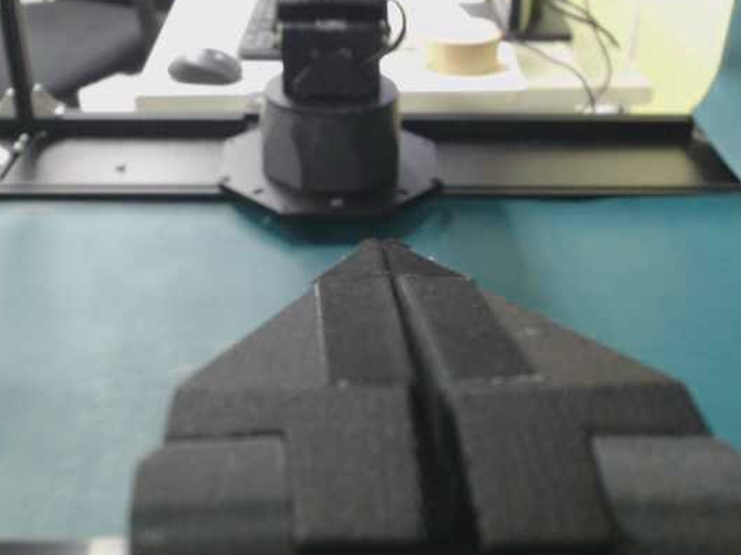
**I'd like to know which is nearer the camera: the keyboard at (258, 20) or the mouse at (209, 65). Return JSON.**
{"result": "mouse"}

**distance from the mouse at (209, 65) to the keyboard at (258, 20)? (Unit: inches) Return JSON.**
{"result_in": 8}

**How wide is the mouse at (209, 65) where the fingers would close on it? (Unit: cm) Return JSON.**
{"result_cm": 4}

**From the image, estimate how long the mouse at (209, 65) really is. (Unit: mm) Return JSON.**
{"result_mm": 80}

